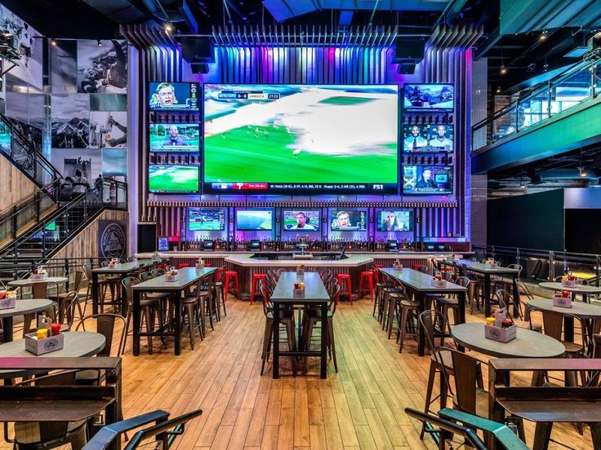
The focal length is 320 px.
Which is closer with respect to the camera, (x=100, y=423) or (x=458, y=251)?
(x=100, y=423)

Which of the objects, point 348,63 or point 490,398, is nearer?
point 490,398

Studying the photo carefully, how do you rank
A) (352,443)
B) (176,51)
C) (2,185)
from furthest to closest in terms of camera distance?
(176,51)
(2,185)
(352,443)

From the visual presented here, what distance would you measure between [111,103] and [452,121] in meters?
10.9

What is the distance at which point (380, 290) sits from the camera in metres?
6.09

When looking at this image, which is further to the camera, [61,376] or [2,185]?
[2,185]

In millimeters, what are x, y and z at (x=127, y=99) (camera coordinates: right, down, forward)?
(-5488, -4009, 10219)

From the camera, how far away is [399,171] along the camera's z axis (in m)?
9.88

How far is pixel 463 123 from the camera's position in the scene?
10.1m

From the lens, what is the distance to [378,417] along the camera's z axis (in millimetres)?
2939

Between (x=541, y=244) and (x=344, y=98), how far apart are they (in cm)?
738

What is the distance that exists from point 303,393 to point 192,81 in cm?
980

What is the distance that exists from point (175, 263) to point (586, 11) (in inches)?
444

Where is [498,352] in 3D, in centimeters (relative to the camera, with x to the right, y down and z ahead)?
(145, 94, 236)

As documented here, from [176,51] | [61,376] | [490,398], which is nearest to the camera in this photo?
[490,398]

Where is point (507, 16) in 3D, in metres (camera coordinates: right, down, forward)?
(4.52, -4.55, 7.02)

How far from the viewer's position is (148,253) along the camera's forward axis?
31.6 feet

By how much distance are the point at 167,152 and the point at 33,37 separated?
20.7 ft

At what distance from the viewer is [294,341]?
4.11 m

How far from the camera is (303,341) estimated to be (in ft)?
13.8

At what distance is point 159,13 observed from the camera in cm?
861

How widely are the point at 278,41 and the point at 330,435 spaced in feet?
32.5

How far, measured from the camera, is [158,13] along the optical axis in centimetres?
862
